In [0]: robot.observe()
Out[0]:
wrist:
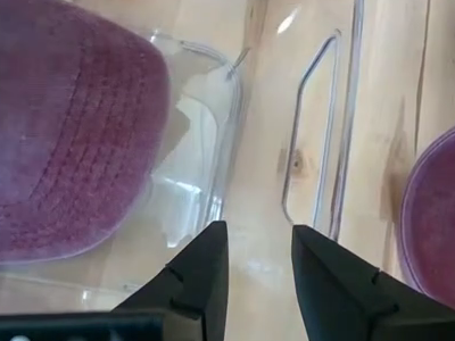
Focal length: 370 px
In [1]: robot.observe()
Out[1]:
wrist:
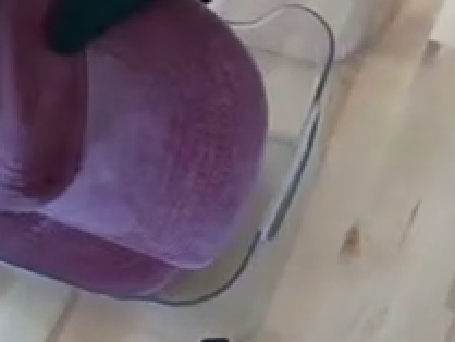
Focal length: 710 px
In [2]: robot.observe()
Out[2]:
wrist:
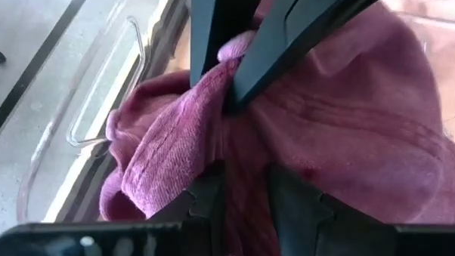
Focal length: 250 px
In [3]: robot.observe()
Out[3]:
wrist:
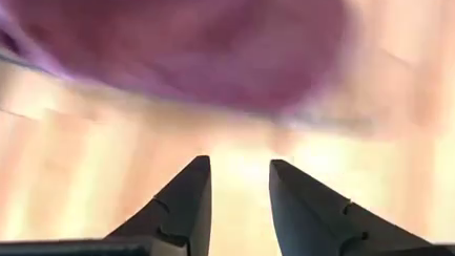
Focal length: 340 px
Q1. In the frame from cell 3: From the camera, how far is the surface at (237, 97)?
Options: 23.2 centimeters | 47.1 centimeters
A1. 23.2 centimeters

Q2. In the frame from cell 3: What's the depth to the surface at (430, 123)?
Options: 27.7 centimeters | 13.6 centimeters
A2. 27.7 centimeters

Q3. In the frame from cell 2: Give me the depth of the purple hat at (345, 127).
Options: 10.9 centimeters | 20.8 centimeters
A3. 10.9 centimeters

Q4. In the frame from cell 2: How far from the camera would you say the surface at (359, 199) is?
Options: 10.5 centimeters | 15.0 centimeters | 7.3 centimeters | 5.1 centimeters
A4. 10.5 centimeters

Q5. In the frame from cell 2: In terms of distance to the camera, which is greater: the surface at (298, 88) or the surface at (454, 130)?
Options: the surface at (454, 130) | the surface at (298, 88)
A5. the surface at (454, 130)

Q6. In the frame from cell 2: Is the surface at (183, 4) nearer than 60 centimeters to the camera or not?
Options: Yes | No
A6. Yes

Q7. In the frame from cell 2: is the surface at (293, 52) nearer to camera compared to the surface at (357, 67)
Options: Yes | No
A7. Yes

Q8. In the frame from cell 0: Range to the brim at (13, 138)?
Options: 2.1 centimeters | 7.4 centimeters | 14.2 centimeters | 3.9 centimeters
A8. 14.2 centimeters

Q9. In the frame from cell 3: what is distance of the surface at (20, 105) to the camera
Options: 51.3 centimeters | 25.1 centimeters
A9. 25.1 centimeters

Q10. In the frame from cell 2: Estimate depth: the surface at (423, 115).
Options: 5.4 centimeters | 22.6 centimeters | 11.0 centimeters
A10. 11.0 centimeters

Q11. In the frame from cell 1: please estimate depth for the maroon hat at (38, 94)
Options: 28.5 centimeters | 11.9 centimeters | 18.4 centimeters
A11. 28.5 centimeters

